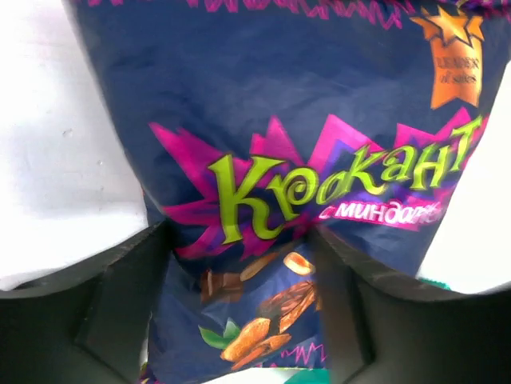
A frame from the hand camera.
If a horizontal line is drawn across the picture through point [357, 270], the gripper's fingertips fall above it.
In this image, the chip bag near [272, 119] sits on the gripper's right.
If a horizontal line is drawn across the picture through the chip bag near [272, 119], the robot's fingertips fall below it.
